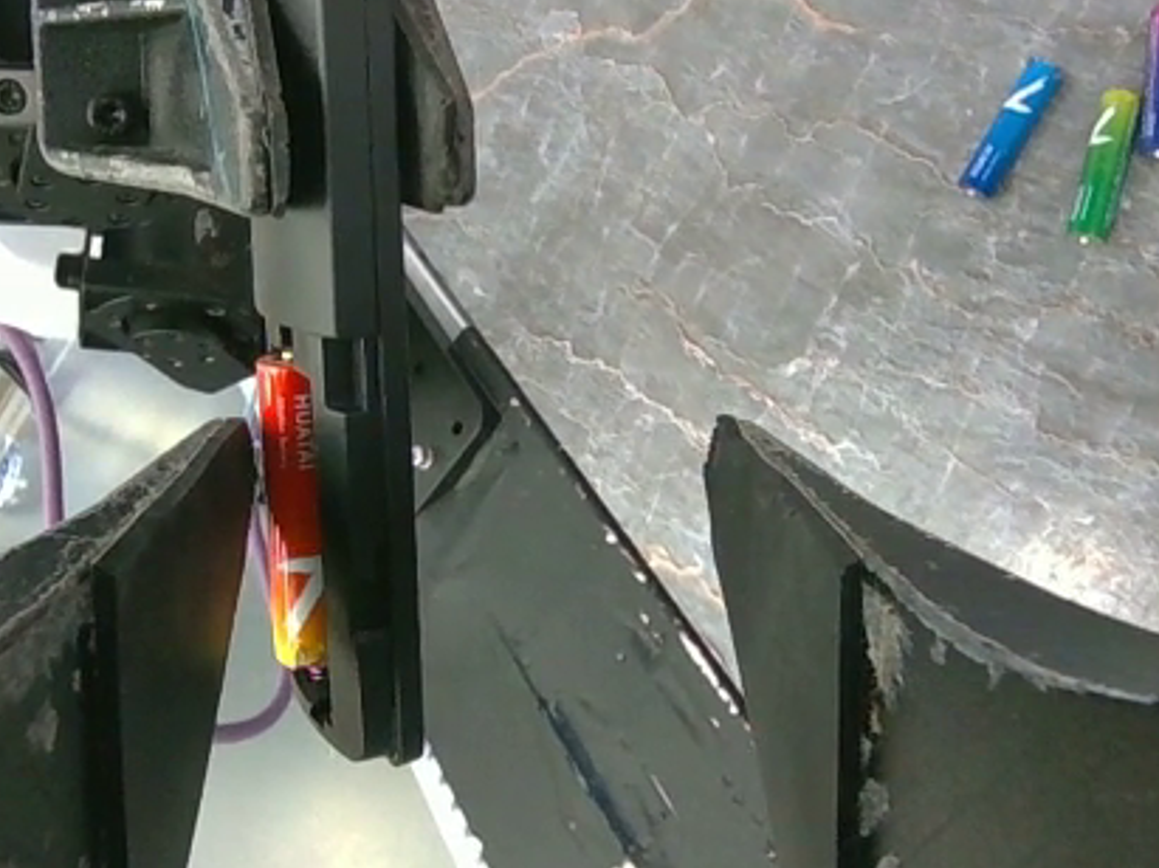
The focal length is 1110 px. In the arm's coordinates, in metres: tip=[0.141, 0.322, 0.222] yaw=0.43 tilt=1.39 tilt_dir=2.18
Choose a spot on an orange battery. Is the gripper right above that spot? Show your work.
Orange battery: pixel (286, 395)
Where the gripper would land: (474, 440)
Error right in the picture ≈ -0.010 m
Error up in the picture ≈ 0.003 m
Picture right, in the arm's axes = (cos(yaw), sin(yaw)) = (cos(0.43), sin(0.43)) = (0.909, 0.417)
Picture up, in the arm's axes = (-sin(yaw), cos(yaw)) = (-0.417, 0.909)
Move = error right × picture right + error up × picture up = -0.010 × (0.909, 0.417) + 0.003 × (-0.417, 0.909) = (-0.010, -0.001) m
New position = tip + move = (0.141, 0.322) + (-0.010, -0.001) = (0.131, 0.321) m
Length of the move = √((-0.010)² + (-0.001)²) = 0.010 m
Lined up (within 0.02 m)? 0.010 < 0.02, so yes
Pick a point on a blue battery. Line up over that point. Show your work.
Blue battery: pixel (1039, 80)
Where the gripper would land: (474, 440)
Error right in the picture ≈ 0.037 m
Error up in the picture ≈ 0.147 m
Picture right, in the arm's axes = (cos(yaw), sin(yaw)) = (cos(0.43), sin(0.43)) = (0.909, 0.417)
Picture up, in the arm's axes = (-sin(yaw), cos(yaw)) = (-0.417, 0.909)
Move = error right × picture right + error up × picture up = 0.037 × (0.909, 0.417) + 0.147 × (-0.417, 0.909) = (-0.028, 0.149) m
New position = tip + move = (0.141, 0.322) + (-0.028, 0.149) = (0.113, 0.471) m
Length of the move = √((-0.028)² + 0.149²) = 0.152 m
Lined up to begin with (within 0.02 m)? 0.152 ≥ 0.02, so no
